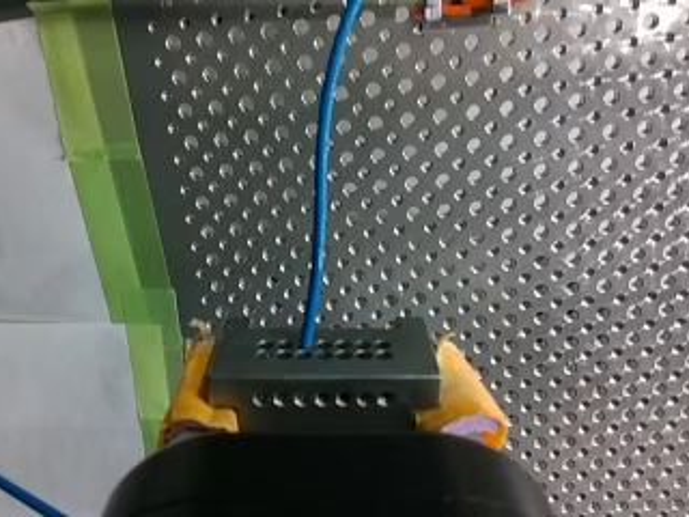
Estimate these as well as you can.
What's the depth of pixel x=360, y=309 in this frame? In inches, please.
17.9 in
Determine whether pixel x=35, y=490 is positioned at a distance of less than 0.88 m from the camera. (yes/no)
yes
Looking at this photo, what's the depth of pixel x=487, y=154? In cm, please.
41.4 cm
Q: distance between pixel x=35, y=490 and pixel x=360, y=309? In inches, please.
12.9 in
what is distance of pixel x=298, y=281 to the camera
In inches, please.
17.8 in
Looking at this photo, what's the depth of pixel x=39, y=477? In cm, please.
53.1 cm
